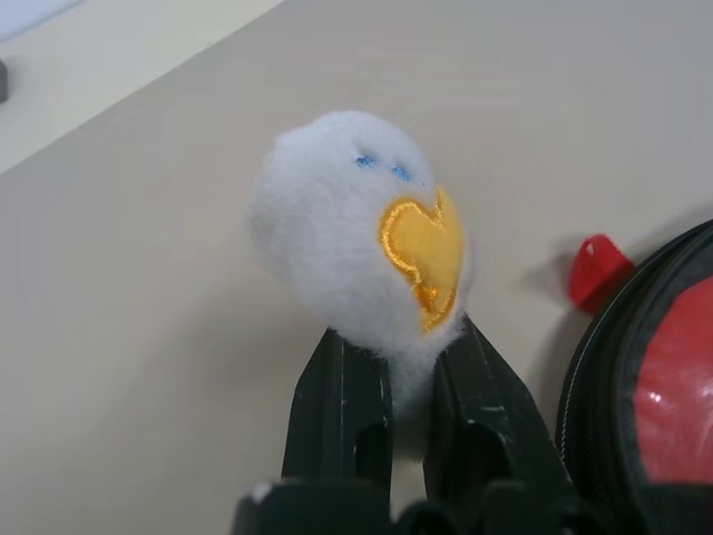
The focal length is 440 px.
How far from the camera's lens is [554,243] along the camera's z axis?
0.17m

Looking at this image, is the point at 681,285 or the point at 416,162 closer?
the point at 416,162

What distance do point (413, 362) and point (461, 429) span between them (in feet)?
0.04

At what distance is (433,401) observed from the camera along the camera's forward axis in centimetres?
6.8

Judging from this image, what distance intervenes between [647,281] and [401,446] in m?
0.11

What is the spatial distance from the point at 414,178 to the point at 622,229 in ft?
0.41

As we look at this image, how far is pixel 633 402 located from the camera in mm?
126

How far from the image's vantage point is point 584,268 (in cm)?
15.1

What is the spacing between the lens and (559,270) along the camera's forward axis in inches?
6.30

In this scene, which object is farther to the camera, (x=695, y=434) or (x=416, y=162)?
(x=695, y=434)

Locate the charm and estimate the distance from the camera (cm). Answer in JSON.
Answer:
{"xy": [362, 262], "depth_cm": 6.6}

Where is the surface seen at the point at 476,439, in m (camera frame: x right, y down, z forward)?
(0.017, 0.024, 0.061)

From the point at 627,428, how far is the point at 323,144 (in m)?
0.12

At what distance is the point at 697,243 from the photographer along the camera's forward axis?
14.1 cm

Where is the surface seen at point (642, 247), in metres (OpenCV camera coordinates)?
(0.104, -0.008, 0.158)

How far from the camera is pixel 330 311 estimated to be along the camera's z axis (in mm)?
67

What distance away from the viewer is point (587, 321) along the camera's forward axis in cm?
15.0
